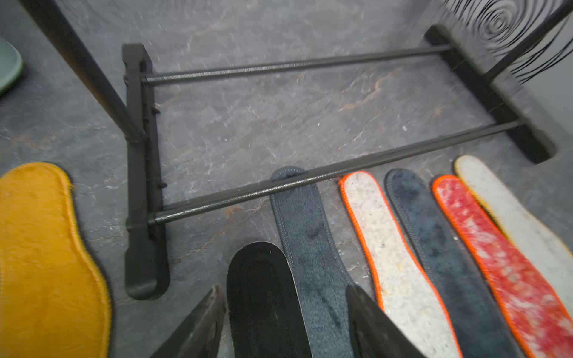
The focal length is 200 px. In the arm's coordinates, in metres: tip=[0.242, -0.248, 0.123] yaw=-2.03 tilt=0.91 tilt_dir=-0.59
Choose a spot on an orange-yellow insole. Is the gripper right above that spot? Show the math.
Orange-yellow insole: pixel (54, 295)
Going straight down, the gripper lands at: (265, 286)
Gap right in the image ≈ -0.185 m
Gap up in the image ≈ -0.005 m
Image right, in the arm's axes = (cos(yaw), sin(yaw)) = (cos(-2.03), sin(-2.03)) = (-0.443, -0.896)
Image up, in the arm's axes = (-sin(yaw), cos(yaw)) = (0.896, -0.443)
Move = gap right · image right + gap up · image up = -0.185 · (-0.443, -0.896) + (-0.005) · (0.896, -0.443) = (0.077, 0.168) m
Target = tip + move = (0.242, -0.248) + (0.077, 0.168) = (0.319, -0.080) m
Distance to move = √(0.077² + 0.168²) = 0.185 m
Lined up (within 0.02 m)? 0.185 ≥ 0.02, so no
